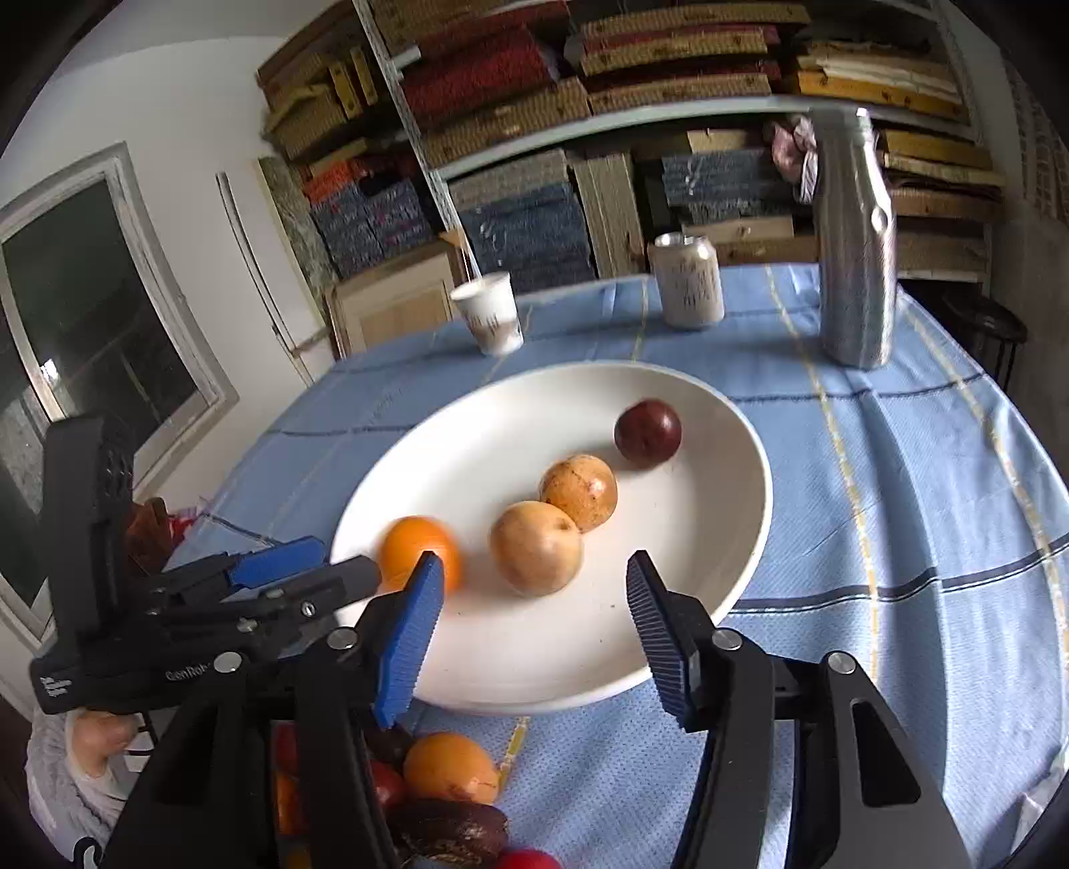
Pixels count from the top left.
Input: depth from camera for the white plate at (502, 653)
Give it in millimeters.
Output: about 177 millimeters
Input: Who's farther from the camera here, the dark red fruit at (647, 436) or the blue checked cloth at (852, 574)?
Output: the dark red fruit
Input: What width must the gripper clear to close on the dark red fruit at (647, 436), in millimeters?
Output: about 39 millimeters
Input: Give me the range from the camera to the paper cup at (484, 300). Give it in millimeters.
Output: about 421 millimeters
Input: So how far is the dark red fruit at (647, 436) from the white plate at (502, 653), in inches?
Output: about 5.4 inches
